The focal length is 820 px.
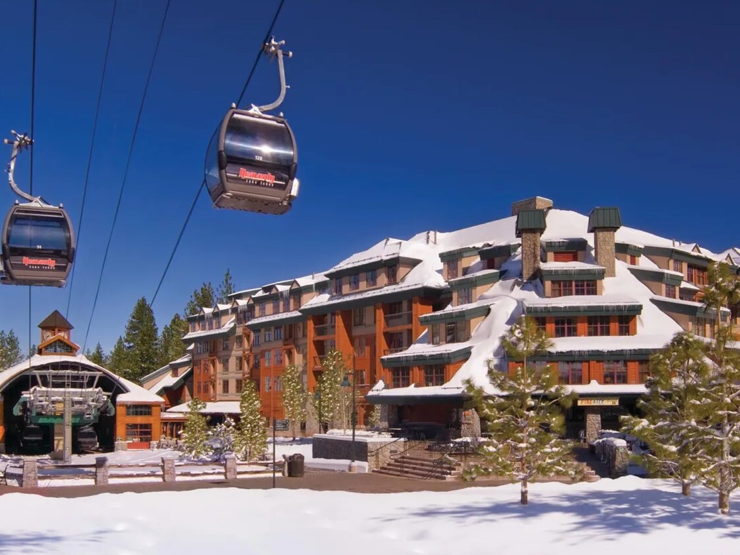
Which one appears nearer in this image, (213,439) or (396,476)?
(396,476)

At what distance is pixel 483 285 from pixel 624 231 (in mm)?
13831

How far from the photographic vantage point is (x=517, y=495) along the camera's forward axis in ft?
100

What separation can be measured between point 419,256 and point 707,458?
1715 inches

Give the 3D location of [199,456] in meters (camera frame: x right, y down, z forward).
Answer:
(-10.59, 11.10, 50.88)

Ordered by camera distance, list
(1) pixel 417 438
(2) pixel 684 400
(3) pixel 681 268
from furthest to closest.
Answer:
(3) pixel 681 268
(1) pixel 417 438
(2) pixel 684 400

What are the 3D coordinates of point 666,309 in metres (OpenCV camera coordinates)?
(19.33, 2.08, 53.34)

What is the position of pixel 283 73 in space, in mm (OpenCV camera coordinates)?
(-1751, -4120, 16590)

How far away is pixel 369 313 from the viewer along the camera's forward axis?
68502 mm

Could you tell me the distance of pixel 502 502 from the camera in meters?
28.7

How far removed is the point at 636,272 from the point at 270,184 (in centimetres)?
4264

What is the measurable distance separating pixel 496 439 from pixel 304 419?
143 ft

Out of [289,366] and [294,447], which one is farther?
[289,366]

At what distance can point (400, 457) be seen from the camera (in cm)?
4390

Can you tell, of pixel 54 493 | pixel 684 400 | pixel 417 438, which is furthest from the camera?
pixel 417 438

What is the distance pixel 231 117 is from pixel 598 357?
36191 millimetres

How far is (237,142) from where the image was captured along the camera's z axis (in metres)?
17.0

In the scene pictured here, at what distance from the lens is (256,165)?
1730 cm

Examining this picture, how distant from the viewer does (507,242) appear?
59.9m

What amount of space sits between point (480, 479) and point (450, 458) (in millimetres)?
1962

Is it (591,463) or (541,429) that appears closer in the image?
(541,429)

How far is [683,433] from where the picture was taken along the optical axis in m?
26.4

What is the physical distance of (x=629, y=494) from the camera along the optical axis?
2942cm
